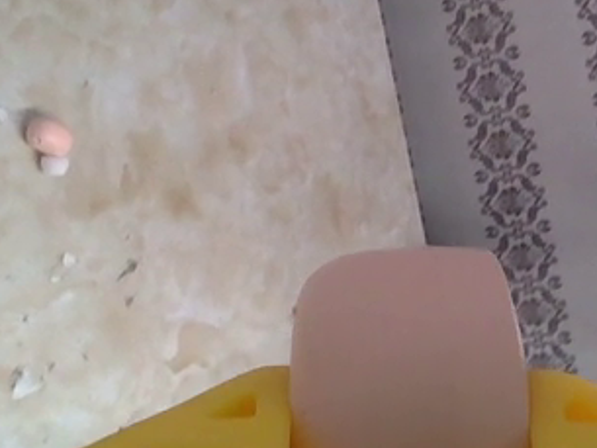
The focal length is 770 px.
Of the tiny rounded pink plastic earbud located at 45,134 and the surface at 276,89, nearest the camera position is the tiny rounded pink plastic earbud located at 45,134.
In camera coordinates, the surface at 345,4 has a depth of 64.7 cm.
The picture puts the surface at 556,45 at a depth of 70.9 cm.
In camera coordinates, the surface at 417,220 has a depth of 73.8 cm.
